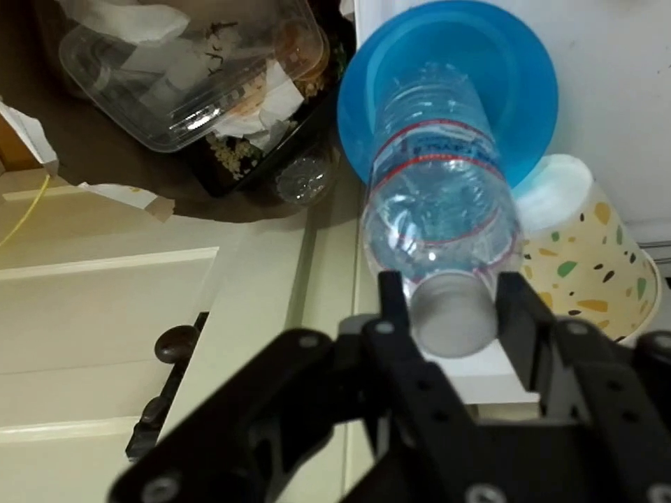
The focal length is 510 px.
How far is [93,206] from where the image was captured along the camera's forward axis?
1188 mm

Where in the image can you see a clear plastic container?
(182, 119)

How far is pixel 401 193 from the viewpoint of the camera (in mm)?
188

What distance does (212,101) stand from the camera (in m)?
0.560

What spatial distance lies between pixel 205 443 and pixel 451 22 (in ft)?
0.872

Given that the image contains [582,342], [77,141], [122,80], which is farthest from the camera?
[122,80]

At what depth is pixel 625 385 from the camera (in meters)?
0.095

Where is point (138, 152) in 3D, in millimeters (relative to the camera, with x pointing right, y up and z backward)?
(-206, 103, -544)

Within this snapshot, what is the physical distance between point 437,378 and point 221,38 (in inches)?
19.44

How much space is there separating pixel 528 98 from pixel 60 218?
112.4cm

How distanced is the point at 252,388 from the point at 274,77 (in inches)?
19.67

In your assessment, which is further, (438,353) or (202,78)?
(202,78)

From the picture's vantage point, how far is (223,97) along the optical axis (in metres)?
0.558

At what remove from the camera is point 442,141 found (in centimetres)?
20.5

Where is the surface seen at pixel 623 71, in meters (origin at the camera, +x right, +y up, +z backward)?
(0.174, 0.109, -0.304)

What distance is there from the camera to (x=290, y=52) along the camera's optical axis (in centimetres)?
54.3

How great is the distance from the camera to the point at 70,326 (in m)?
0.813

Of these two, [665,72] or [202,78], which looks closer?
[665,72]
